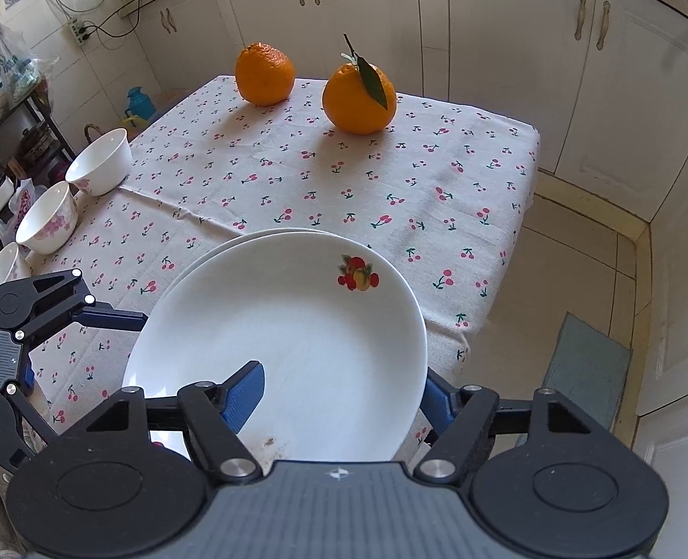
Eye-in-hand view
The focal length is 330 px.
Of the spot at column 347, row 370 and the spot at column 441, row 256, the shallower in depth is the spot at column 347, row 370.
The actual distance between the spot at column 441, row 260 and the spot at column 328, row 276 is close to 10.6 cm.
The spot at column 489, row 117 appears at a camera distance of 35.4 cm.
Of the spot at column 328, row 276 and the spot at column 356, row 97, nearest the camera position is the spot at column 328, row 276.
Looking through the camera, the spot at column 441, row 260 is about 25.3 cm away.
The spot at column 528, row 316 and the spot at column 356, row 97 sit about 72.6 cm from each other.
